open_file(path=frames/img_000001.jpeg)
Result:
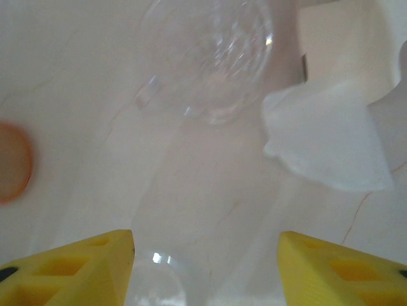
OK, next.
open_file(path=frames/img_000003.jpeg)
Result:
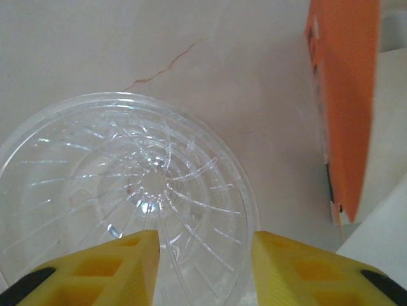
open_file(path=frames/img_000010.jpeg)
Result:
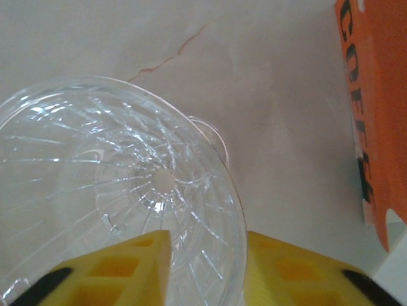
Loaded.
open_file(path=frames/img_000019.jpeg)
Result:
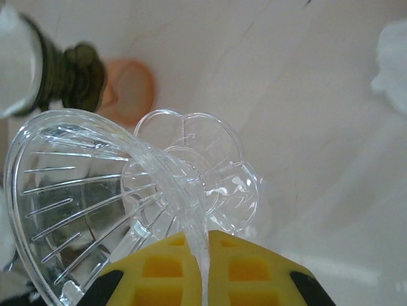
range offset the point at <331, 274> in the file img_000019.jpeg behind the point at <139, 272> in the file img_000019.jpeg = 8.4 inches
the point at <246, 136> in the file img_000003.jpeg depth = 6.5 inches
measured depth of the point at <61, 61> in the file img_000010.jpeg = 6.5 inches
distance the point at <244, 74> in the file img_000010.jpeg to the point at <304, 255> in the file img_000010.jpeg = 4.2 inches
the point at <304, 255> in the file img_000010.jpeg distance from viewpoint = 2.8 inches
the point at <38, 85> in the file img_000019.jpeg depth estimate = 9.4 inches
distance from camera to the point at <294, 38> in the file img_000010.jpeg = 5.5 inches
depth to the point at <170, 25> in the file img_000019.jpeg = 14.2 inches
